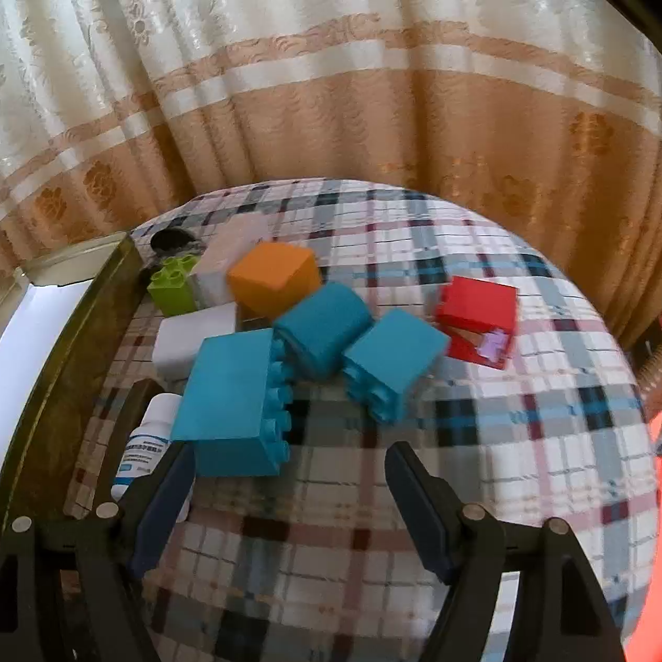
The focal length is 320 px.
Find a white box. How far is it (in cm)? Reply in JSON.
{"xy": [193, 335], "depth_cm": 18.0}
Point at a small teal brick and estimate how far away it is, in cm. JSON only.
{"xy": [392, 361], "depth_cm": 12.8}
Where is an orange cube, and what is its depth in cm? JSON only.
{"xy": [275, 278], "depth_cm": 16.9}
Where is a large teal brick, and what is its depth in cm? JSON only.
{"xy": [233, 403], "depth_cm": 12.5}
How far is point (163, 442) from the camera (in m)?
0.130
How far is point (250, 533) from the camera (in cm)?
12.6
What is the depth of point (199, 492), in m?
0.144
